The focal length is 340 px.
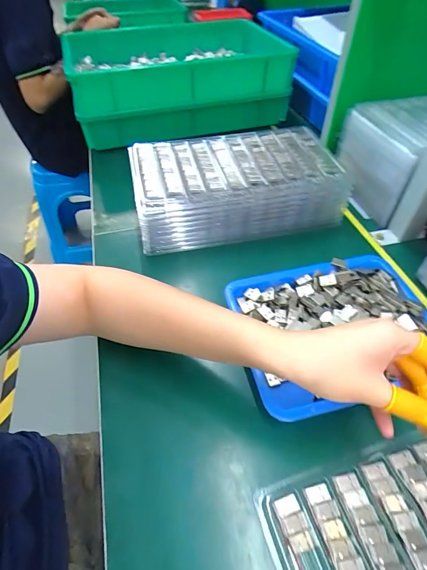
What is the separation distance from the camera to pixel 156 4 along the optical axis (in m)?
1.004

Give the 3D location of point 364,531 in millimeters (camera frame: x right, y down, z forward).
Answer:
(118, 192, 266)

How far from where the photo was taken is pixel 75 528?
373mm

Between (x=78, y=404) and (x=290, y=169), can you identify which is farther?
(x=78, y=404)

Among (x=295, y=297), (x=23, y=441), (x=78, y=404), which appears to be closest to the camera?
(x=295, y=297)

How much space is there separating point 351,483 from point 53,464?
1.108 ft

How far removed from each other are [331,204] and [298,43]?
379mm

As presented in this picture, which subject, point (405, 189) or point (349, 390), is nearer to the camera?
point (349, 390)

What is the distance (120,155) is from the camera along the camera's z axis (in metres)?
0.742

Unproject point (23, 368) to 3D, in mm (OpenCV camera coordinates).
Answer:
(-647, 283, 1165)

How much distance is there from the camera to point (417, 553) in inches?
10.09

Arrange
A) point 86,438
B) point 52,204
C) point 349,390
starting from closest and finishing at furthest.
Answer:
point 349,390 → point 86,438 → point 52,204

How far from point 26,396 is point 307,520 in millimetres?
1149

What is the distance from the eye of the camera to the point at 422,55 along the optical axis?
0.661 meters

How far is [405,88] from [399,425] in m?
0.743

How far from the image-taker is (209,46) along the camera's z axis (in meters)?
0.779

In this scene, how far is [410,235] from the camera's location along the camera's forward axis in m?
0.505

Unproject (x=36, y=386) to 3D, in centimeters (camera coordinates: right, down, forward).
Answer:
(-60.7, 34.7, 116.9)

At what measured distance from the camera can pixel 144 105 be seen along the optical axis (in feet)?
2.132

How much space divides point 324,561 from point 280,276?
0.275 m

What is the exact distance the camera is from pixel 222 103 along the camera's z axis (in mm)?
668

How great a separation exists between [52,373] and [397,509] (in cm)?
116.7

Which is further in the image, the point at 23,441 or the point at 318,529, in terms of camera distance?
the point at 23,441
